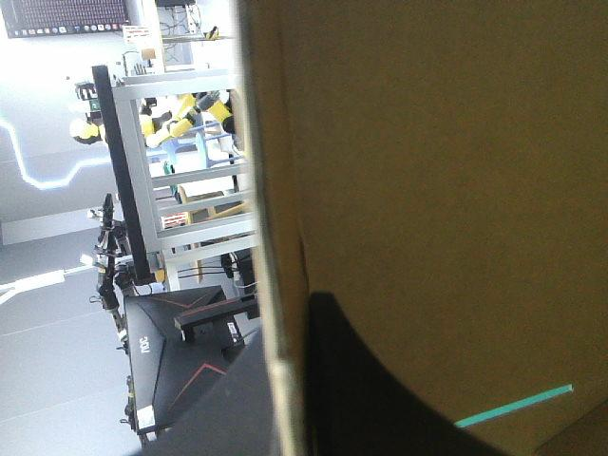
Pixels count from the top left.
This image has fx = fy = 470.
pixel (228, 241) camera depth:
5.8 feet.
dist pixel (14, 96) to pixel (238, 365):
14.0 feet.
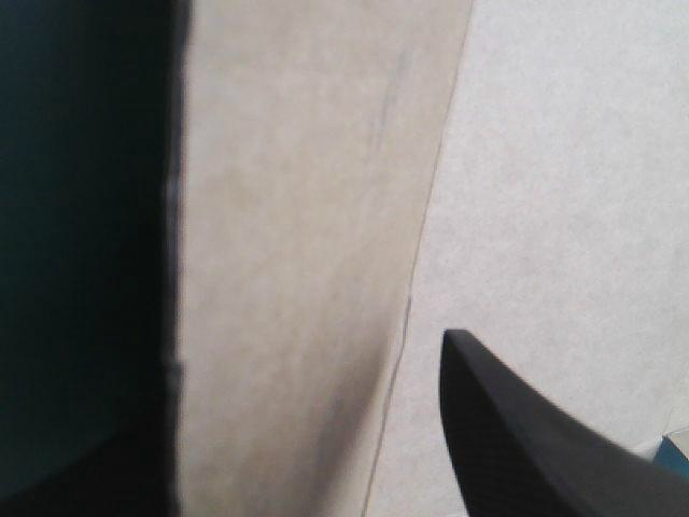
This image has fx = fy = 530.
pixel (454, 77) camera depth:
0.4 feet.
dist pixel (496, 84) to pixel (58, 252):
0.4 feet.
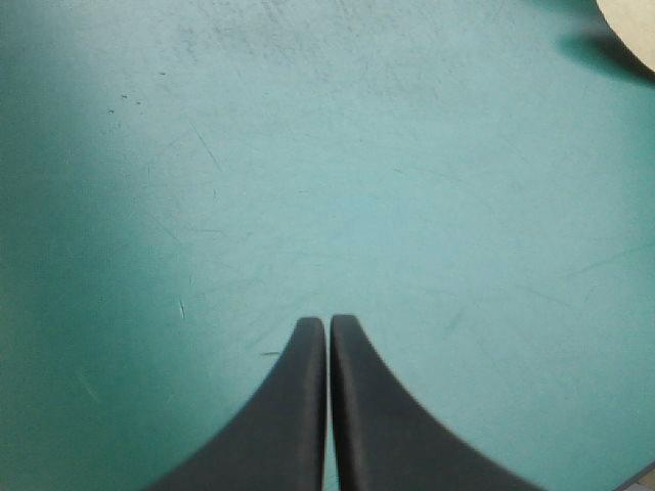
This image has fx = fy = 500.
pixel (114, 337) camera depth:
0.8 feet.
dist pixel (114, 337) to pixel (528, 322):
0.7 feet.
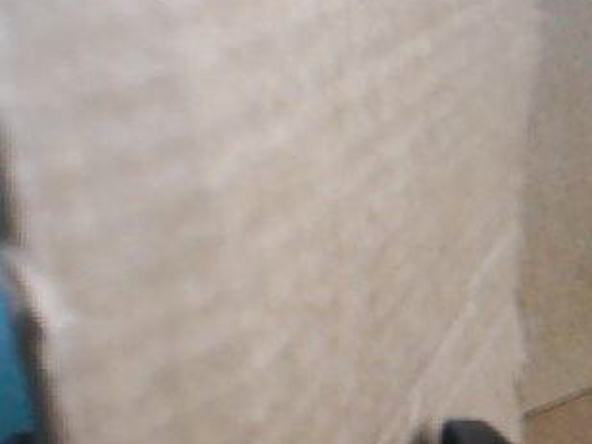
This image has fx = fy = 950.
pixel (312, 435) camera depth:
0.3 feet.
